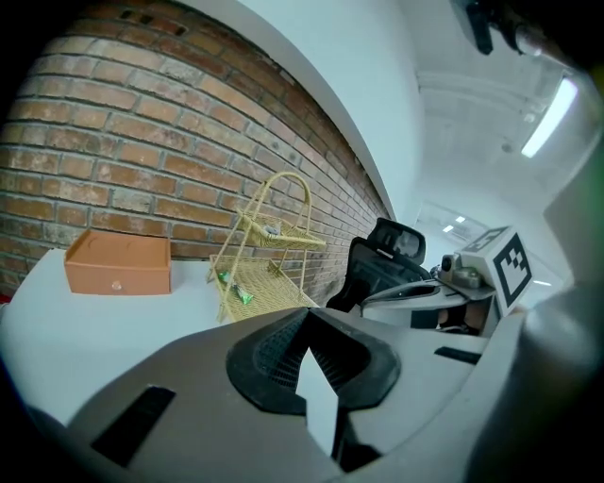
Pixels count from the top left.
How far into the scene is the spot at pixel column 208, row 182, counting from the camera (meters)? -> 0.344
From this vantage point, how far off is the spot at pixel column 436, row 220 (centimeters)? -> 245.1
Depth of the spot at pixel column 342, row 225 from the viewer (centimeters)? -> 98.9
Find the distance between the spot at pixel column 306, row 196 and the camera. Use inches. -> 13.9
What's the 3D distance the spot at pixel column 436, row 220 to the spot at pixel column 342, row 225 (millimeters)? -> 3038
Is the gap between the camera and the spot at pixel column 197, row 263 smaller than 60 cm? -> yes
